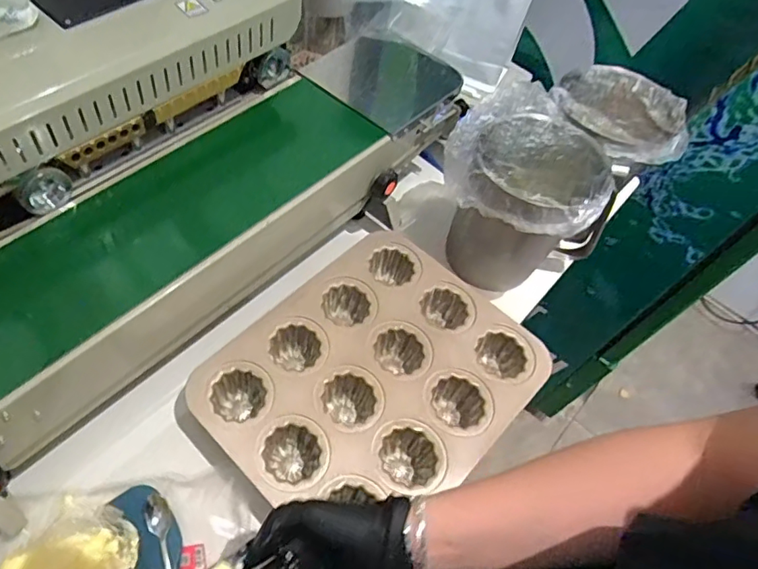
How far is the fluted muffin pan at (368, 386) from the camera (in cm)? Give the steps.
Opposite edges: (261, 495), (486, 297)
Real size ≈ 32.1 cm
Size in pixels = √((486 − 261)² + (495 − 297)²) = 300 px
Focal length ≈ 520 px
Depth = focal length × real size / size in pixels = 520 × 32.1 / 300 = 55.6 cm
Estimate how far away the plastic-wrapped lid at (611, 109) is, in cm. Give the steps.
Opposite edges: (561, 79), (685, 148)
Real size ≈ 16.7 cm
Size in pixels = √((685 − 561)² + (148 − 79)²) = 142 px
Depth = focal length × real size / size in pixels = 520 × 16.7 / 142 = 61.2 cm
